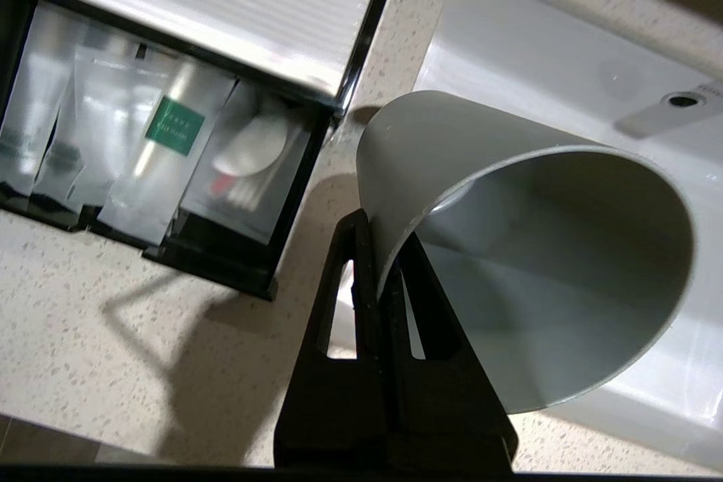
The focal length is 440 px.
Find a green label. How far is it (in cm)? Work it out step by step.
Position in the image: (174, 126)
Opposite edges: (165, 146), (184, 106)
Span in the image = √((184 − 165)² + (146 − 106)²) = 44 px
Actual span ≈ 2.8 cm
Distance from the camera = focal length × actual span / span in the image = 440 × 2.8 / 44 = 28.0 cm
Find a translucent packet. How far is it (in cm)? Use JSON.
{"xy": [248, 157], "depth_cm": 29.4}
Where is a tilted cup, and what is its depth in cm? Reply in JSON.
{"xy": [543, 268], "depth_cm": 16.4}
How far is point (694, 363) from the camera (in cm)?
48.4
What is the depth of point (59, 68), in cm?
27.2
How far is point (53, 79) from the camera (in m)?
0.27
